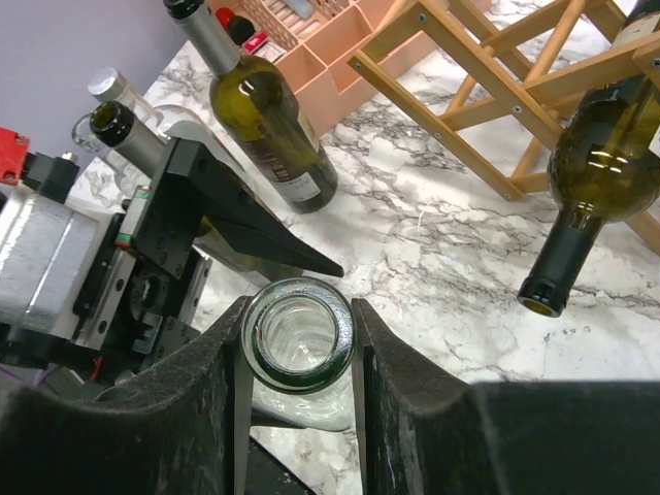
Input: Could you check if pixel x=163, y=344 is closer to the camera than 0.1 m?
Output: No
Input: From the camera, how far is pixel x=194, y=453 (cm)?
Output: Its depth is about 7.4 cm.
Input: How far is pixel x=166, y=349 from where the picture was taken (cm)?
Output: It's 23.1 cm away.
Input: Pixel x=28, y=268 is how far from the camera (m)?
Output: It's 0.141 m away.
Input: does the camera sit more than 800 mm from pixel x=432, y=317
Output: No
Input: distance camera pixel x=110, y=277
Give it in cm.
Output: Close to 19.8 cm.
